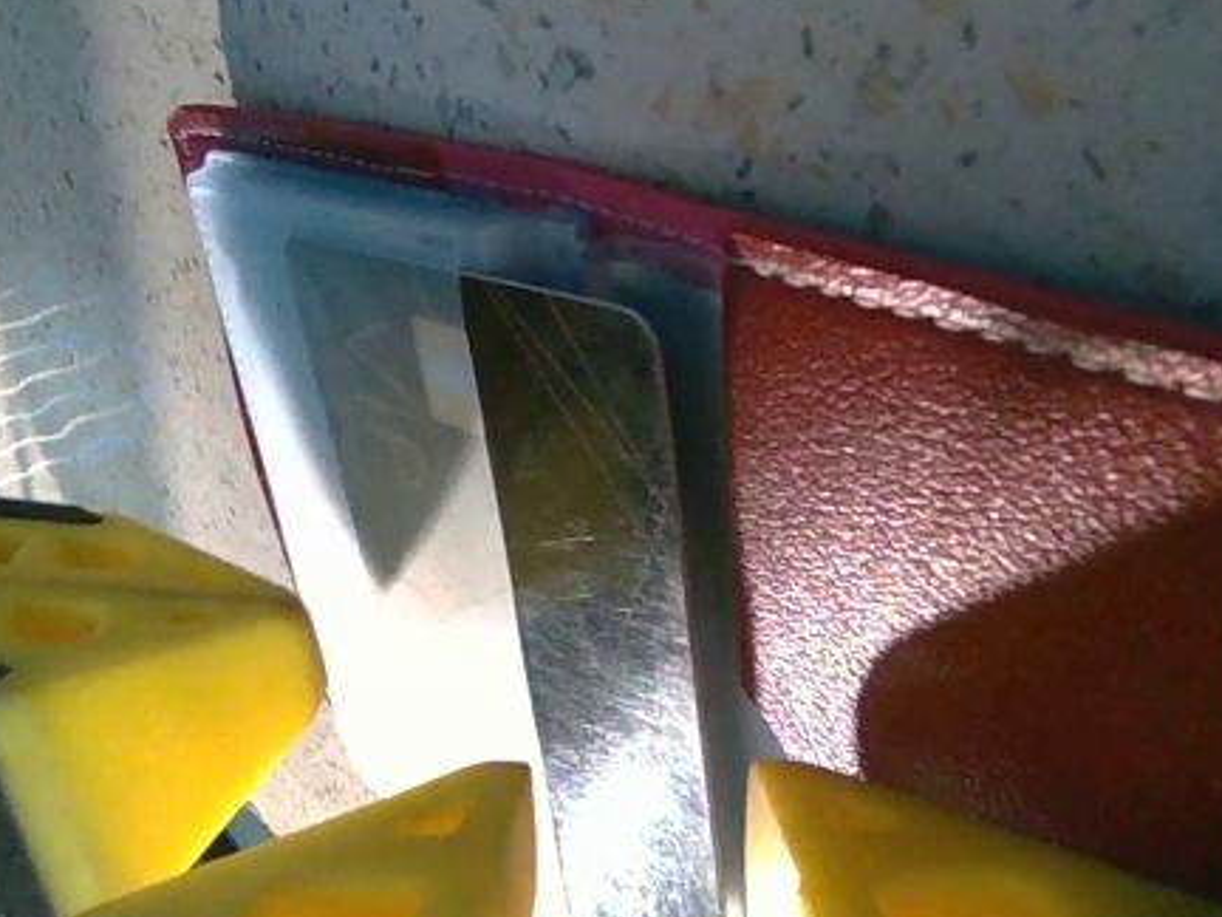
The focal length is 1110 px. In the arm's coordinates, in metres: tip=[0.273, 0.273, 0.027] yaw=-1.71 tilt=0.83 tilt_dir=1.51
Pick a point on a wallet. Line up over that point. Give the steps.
Wallet: pixel (1158, 592)
Where the gripper would land: (725, 752)
Error right in the image ≈ 0.030 m
Error up in the image ≈ 0.035 m
Image right, in the arm's axes = (cos(yaw), sin(yaw)) = (cos(-1.71), sin(-1.71)) = (-0.139, -0.990)
Image up, in the arm's axes = (-sin(yaw), cos(yaw)) = (0.990, -0.139)
Move = error right × image right + error up × image up = 0.030 × (-0.139, -0.990) + 0.035 × (0.990, -0.139) = (0.030, -0.035) m
Goal = tip + move = (0.273, 0.273) + (0.030, -0.035) = (0.303, 0.238) m
Distance to move = √(0.030² + (-0.035)²) = 0.046 m
Lined up to begin with (within 0.02 m)? 0.046 ≥ 0.02, so no
